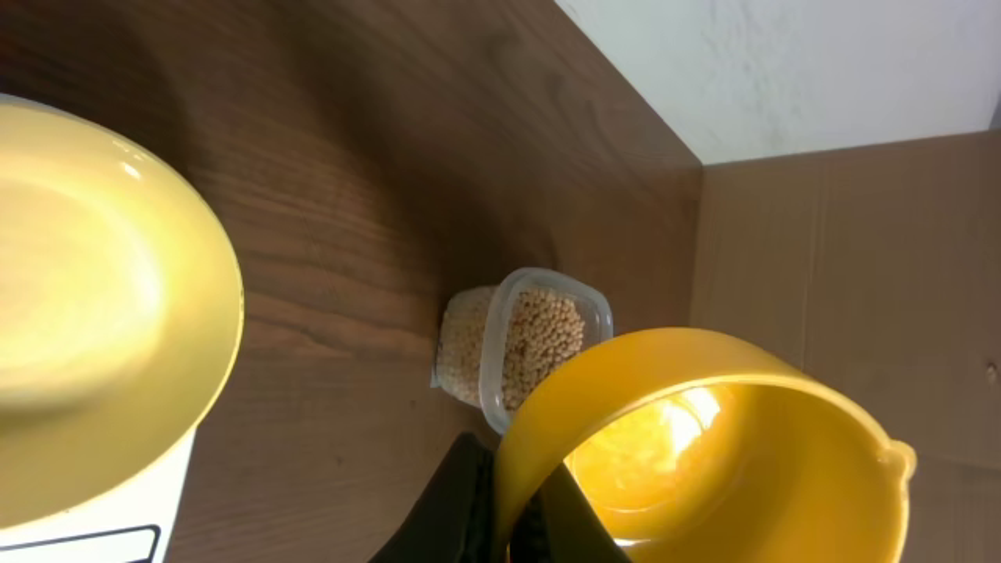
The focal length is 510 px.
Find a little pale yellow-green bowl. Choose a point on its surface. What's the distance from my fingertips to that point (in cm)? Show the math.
Where the fingertips would meet: pixel (499, 461), depth ≈ 9.5 cm
Little pale yellow-green bowl: pixel (122, 294), depth ≈ 18.9 cm
Forward = object depth − fingertip depth = 18.9 − 9.5 = 9.4 cm
Right of the fingertips ≈ -14.3 cm
Down from the fingertips ≈ -2.9 cm
Straight-line distance = √(forward² + right² + down²) = √(9.4² + (-14.3)² + (-2.9)²) = 17.4 cm
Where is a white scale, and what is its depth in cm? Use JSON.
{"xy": [116, 529], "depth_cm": 21.0}
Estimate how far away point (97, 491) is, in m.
0.155
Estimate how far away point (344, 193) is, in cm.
31.5
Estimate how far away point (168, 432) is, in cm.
17.3
